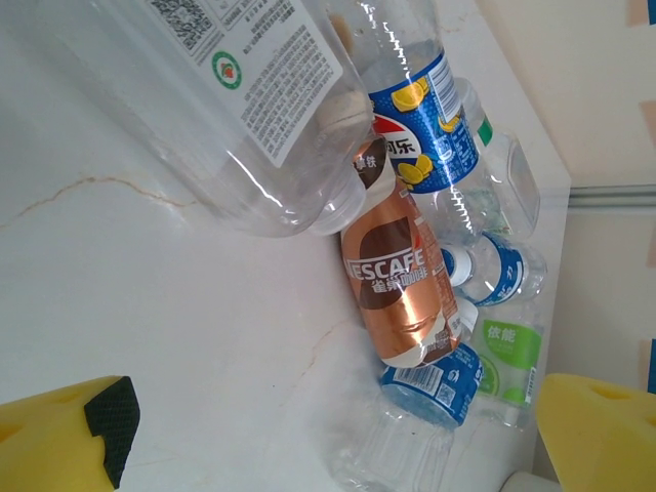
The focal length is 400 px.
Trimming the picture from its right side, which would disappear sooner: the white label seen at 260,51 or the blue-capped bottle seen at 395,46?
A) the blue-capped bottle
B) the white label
A
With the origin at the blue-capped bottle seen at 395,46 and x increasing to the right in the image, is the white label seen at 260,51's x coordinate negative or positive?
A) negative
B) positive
A
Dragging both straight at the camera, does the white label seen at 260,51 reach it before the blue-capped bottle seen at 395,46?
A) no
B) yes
B
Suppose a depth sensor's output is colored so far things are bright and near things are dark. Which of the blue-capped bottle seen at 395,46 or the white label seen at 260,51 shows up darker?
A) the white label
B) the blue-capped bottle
A
